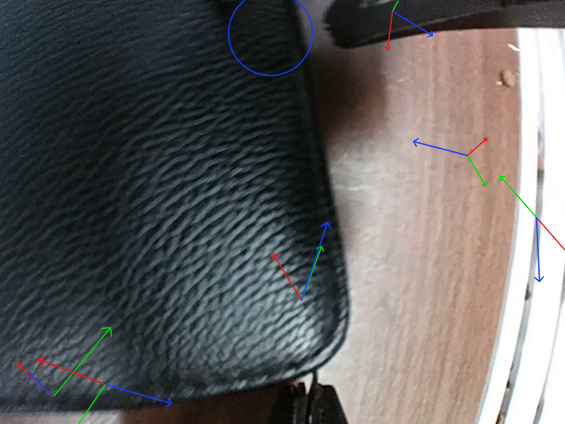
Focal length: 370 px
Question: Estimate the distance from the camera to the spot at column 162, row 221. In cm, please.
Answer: ~8.1 cm

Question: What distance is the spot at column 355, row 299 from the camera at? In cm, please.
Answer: ~11.5 cm

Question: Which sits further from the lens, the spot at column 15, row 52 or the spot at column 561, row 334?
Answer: the spot at column 561, row 334

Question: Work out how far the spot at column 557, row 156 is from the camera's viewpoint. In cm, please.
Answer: ~15.4 cm

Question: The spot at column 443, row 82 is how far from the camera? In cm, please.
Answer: ~13.8 cm

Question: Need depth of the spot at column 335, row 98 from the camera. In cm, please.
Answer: ~12.2 cm

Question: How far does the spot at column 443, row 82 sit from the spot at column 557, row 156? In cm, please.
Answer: ~8.2 cm

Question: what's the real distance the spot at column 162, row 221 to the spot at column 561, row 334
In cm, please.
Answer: ~18.3 cm

